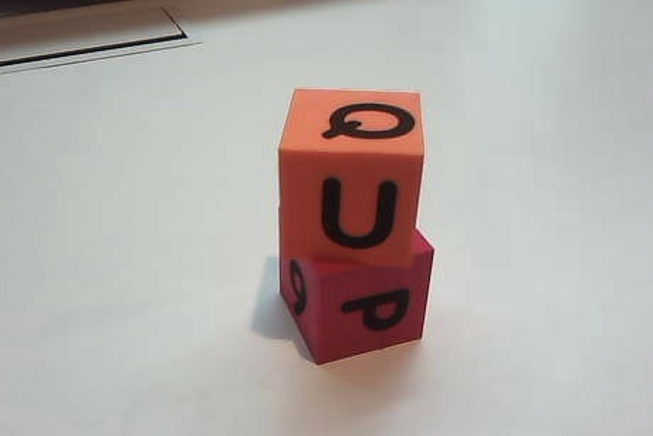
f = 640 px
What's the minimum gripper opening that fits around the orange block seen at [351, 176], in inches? Looks like 2.0 in.
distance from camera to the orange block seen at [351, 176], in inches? It's 9.2 in away.
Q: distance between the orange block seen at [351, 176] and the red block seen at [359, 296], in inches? roughly 2.2 in
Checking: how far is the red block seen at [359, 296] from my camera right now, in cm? The camera is 26.4 cm from the red block seen at [359, 296].
